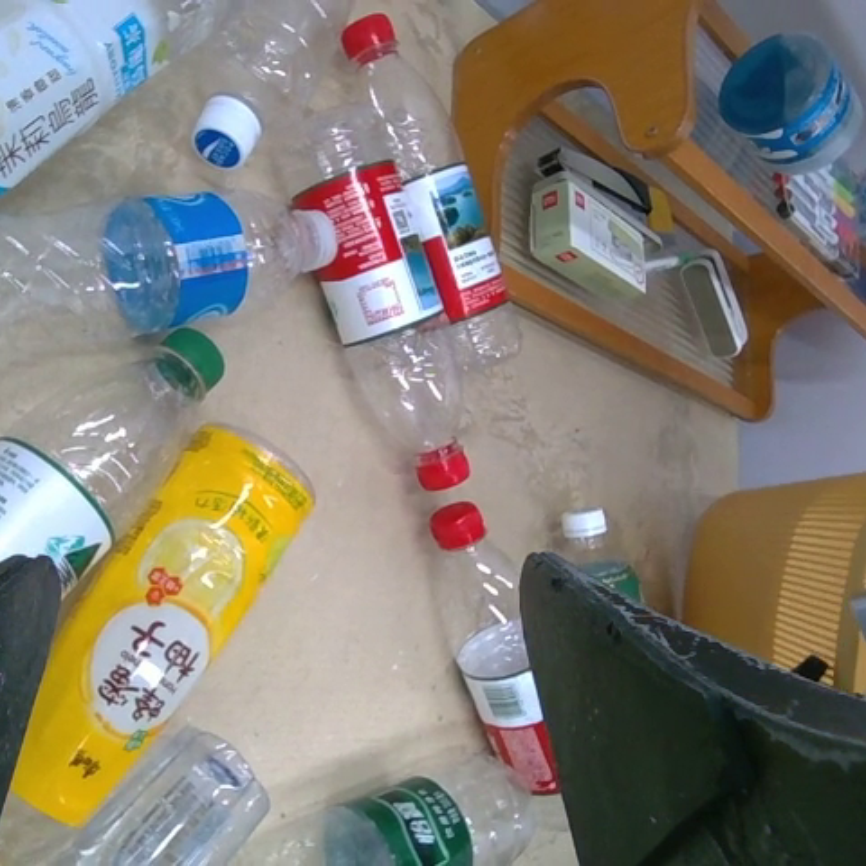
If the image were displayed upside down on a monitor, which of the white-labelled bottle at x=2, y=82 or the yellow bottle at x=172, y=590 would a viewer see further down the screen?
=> the white-labelled bottle
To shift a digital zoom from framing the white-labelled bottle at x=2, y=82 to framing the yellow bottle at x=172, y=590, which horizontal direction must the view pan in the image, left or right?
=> right
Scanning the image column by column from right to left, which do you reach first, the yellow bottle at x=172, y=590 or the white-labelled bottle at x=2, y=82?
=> the yellow bottle
